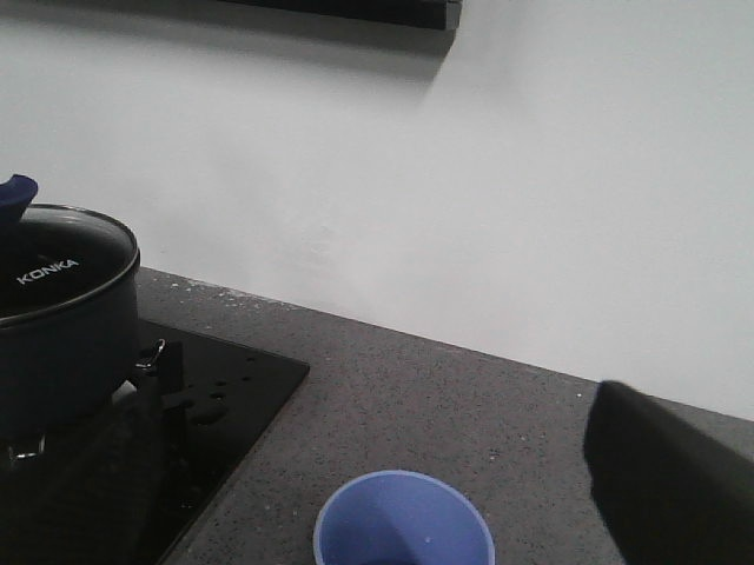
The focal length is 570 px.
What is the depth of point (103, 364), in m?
0.37
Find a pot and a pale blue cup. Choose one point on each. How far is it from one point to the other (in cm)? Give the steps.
Pot: at (68, 259), depth ~ 36.4 cm
Pale blue cup: at (389, 517), depth ~ 30.3 cm
Difference in the image plane ~ 24.1 cm
Depth difference = 36.4 - 30.3 = 6.1 cm
Straight-line distance = sqrt(difference in the image plane**2 + depth difference**2) = sqrt(24.1**2 + 6.1**2) = 24.9 cm
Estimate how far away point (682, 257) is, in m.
0.51
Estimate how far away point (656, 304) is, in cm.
53.8
